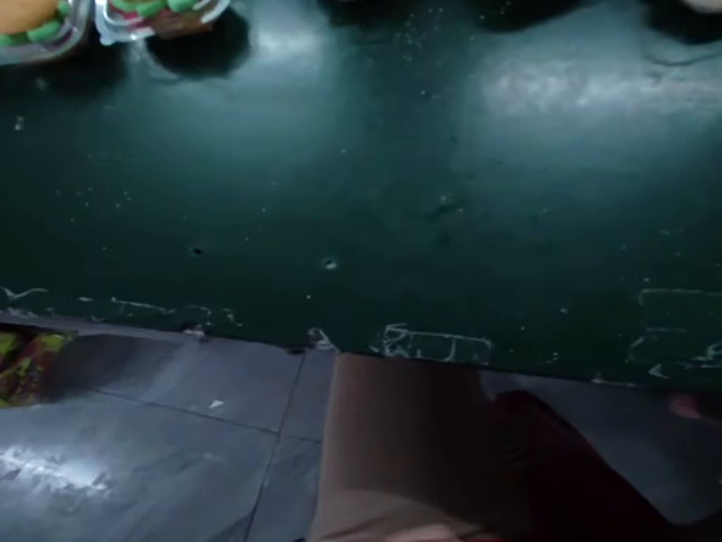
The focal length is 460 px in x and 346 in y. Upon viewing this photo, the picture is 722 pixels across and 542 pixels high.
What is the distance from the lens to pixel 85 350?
1.096m

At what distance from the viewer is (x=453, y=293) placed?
0.220 m

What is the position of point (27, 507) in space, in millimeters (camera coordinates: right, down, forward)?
(-767, 719, 966)

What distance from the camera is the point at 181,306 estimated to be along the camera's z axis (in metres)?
0.238

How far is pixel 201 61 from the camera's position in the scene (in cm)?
32.1

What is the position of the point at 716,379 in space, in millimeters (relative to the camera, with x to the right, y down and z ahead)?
(144, 59, 191)

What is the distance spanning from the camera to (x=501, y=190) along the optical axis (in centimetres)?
23.3

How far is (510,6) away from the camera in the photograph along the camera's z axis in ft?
0.901

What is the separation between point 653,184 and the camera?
0.729 ft

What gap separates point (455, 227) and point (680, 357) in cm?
12.1

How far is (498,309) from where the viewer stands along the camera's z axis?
0.214 meters

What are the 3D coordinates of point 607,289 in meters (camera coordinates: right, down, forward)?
(0.109, 0.012, 0.210)

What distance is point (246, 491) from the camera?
0.891 metres
